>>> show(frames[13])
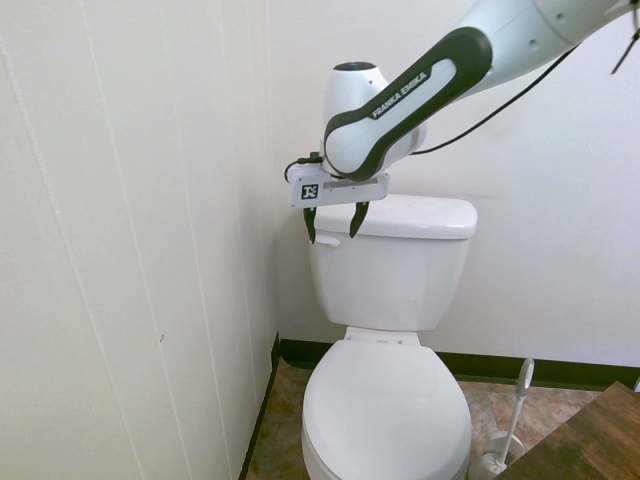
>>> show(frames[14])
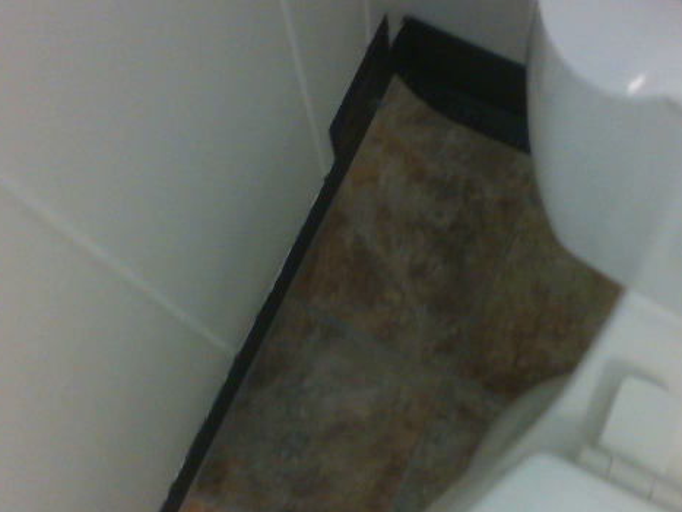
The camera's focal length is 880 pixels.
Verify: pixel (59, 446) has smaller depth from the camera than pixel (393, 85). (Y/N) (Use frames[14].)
Y
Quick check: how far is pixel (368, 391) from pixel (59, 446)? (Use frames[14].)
36.3 cm
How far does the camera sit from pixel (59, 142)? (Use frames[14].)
41.3 cm
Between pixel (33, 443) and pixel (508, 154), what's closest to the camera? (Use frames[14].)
Pixel (33, 443)
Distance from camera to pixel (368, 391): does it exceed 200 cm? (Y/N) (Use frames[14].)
N
